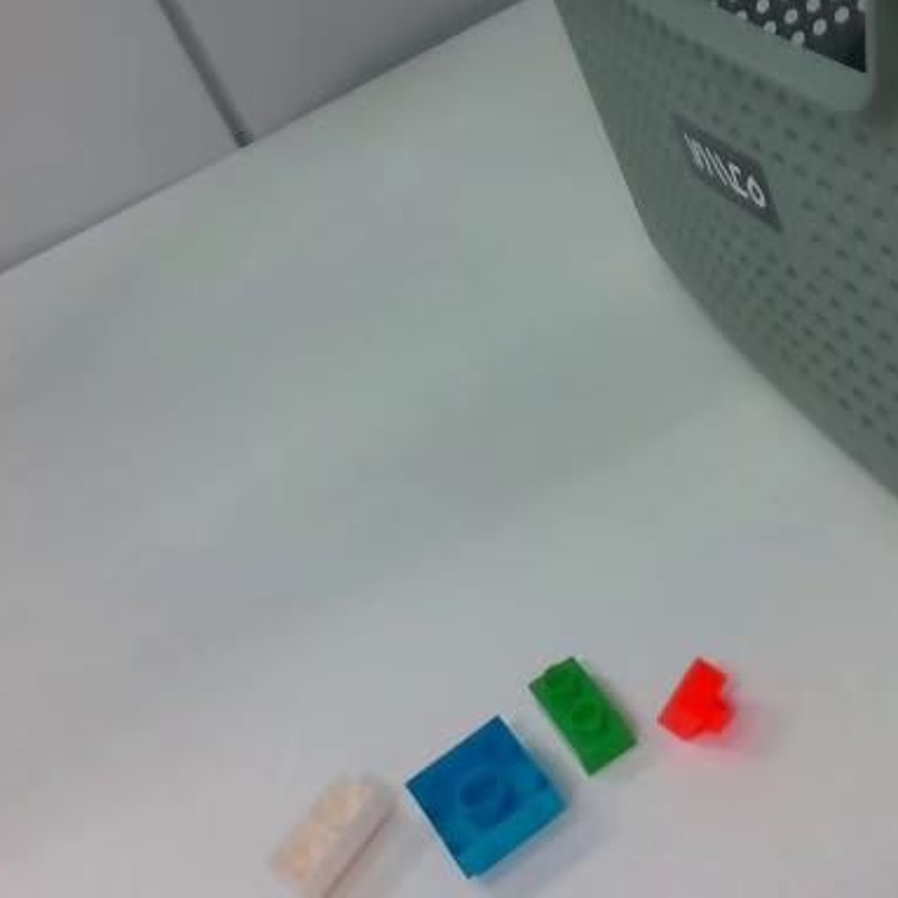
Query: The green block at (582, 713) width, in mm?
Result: 16 millimeters
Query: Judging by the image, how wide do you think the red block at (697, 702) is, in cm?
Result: 1.6 centimeters
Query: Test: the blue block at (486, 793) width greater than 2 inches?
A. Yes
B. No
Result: B
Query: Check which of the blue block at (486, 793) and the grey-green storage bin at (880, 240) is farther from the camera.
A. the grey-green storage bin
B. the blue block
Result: B
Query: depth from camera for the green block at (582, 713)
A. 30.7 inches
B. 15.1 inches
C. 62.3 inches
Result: B
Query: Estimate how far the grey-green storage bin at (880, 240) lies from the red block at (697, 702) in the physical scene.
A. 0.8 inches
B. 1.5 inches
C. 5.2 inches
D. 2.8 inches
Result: C
